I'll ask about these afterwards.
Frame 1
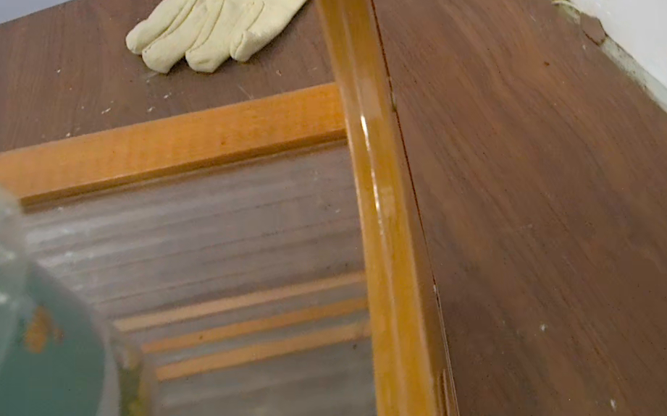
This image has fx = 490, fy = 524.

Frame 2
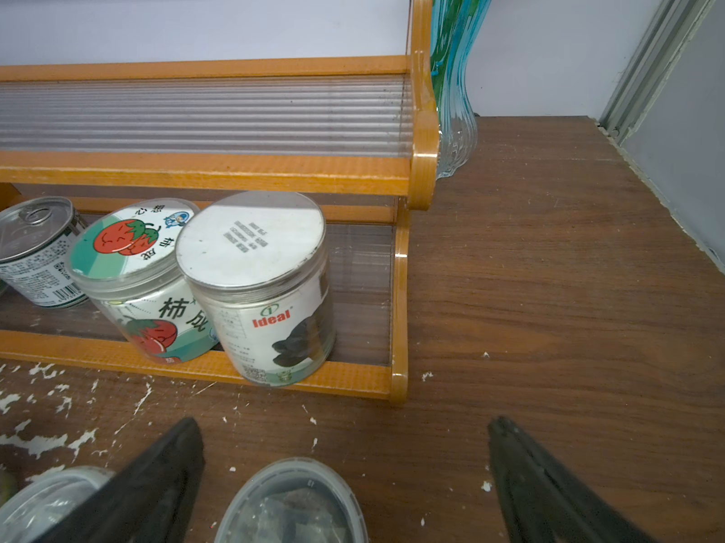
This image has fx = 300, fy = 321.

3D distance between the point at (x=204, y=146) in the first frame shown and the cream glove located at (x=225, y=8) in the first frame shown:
37.8 cm
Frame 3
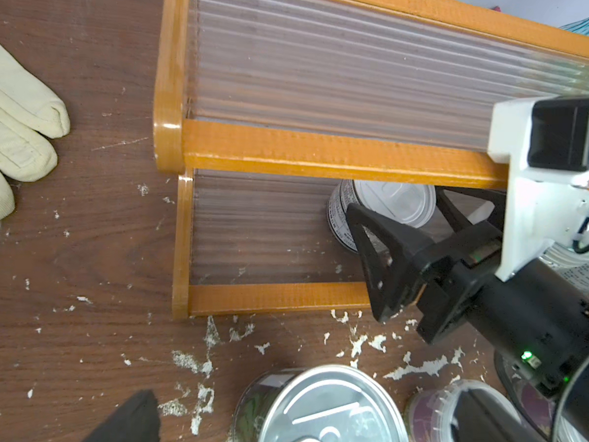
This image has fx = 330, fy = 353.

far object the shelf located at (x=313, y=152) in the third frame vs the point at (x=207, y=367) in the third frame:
the point at (x=207, y=367) in the third frame
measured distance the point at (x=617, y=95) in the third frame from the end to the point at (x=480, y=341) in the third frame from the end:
20.3 cm
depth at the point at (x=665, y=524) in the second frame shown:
19.7 cm
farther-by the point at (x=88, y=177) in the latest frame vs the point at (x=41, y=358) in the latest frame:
5.3 cm
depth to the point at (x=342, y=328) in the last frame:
29.5 cm
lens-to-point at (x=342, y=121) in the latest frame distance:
17.6 cm
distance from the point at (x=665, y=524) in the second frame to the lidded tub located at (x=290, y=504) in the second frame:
22.1 cm
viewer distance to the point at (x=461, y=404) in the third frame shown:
9.2 cm
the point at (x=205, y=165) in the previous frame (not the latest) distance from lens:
14.3 cm
